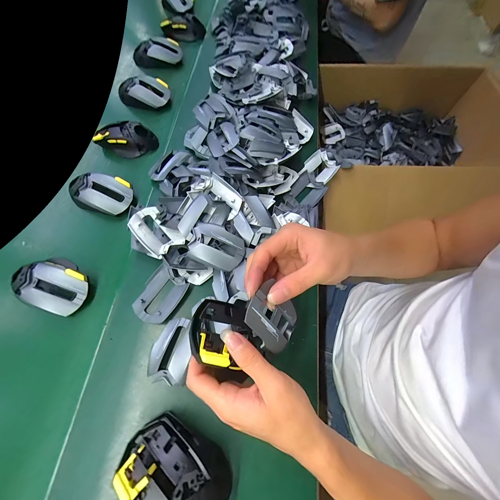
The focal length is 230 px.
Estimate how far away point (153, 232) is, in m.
0.327
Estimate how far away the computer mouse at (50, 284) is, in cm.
34.1
